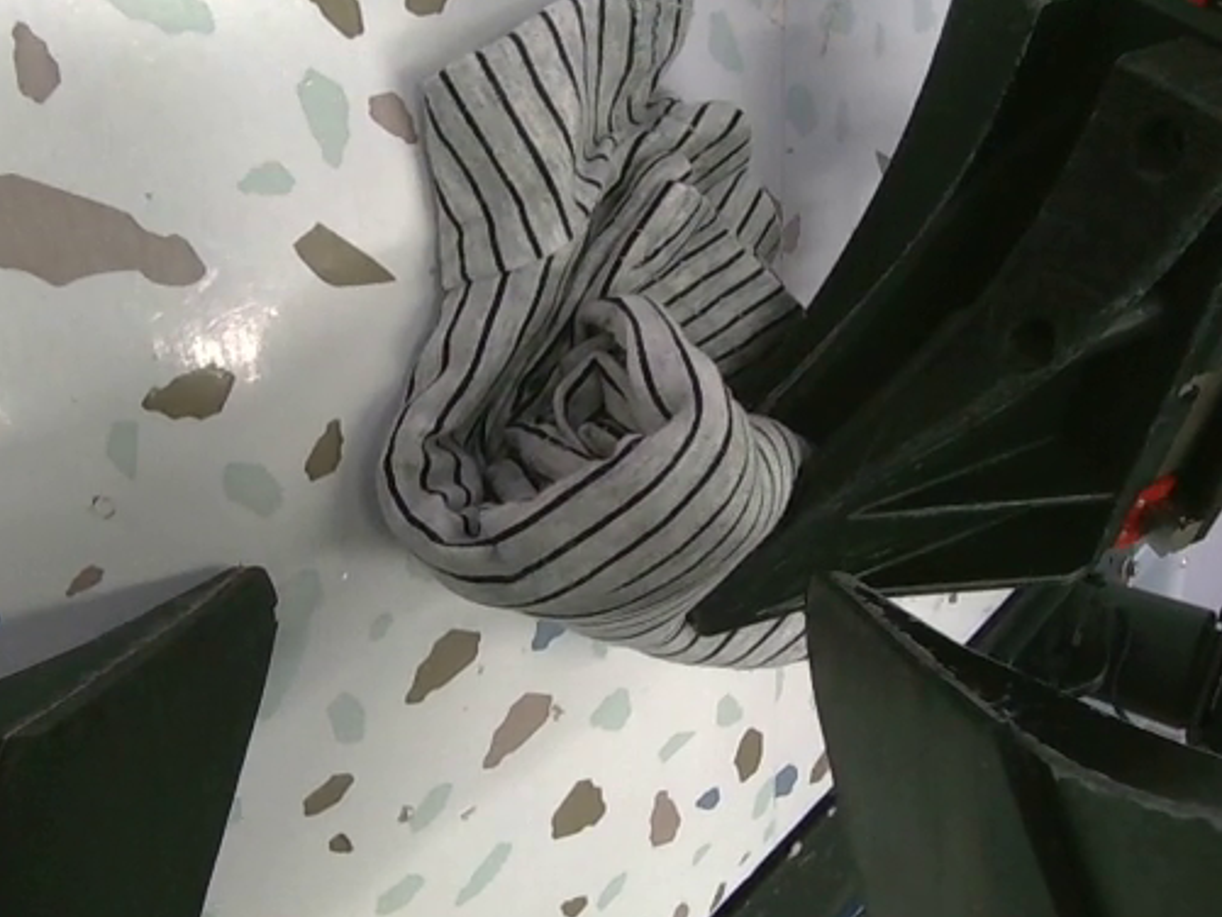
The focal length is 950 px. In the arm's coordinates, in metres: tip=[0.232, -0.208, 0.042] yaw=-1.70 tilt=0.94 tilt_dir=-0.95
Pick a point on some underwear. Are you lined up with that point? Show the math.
Underwear: pixel (584, 452)
Going straight down, the gripper lands at: (507, 578)
Offset right in the picture: about 0.021 m
Offset up in the picture: about 0.017 m
Picture right, in the arm's axes = (cos(yaw), sin(yaw)) = (cos(-1.70), sin(-1.70)) = (-0.129, -0.992)
Picture up, in the arm's axes = (-sin(yaw), cos(yaw)) = (0.992, -0.129)
Move = offset right * picture right + offset up * picture up = 0.021 * (-0.129, -0.992) + 0.017 * (0.992, -0.129) = (0.014, -0.023) m
New position = tip + move = (0.232, -0.208) + (0.014, -0.023) = (0.246, -0.231) m
Length of the move = sqrt(0.014^2 + (-0.023)^2) = 0.027 m
Lined up (within 0.02 m)? 0.027 >= 0.02, so no
